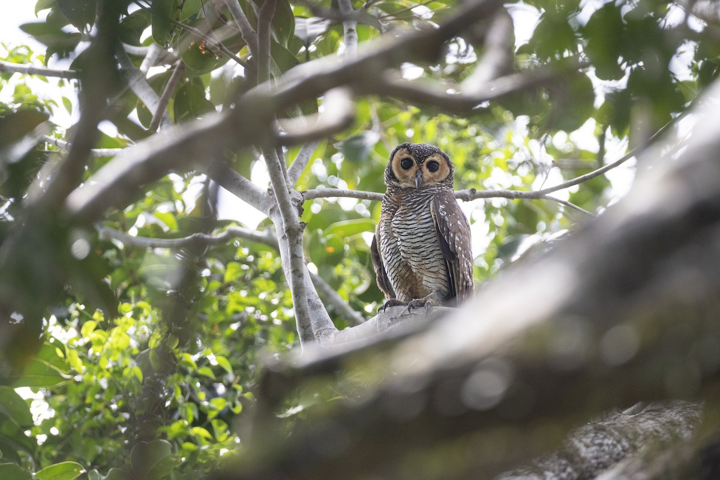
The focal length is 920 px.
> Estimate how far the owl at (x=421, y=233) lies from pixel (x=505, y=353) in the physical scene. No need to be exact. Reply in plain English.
A straight line from pixel (x=505, y=353) to the owl at (x=421, y=233) would be 50 in long.
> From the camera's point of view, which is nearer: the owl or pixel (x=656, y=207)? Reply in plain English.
Looking at the owl and pixel (x=656, y=207), what sits nearer the lens is pixel (x=656, y=207).
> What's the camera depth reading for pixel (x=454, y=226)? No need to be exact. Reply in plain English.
Pixel (x=454, y=226) sits 82 in from the camera.
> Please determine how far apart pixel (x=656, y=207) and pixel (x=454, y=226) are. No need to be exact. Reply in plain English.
A string stretched from pixel (x=656, y=207) to pixel (x=454, y=226) would measure 48 in.
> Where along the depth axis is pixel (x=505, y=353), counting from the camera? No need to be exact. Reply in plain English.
The distance between the camera and pixel (x=505, y=353) comes out to 34 in.
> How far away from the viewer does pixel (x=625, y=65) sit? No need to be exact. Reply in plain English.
From where the picture was taken, pixel (x=625, y=65) is about 42 in away.
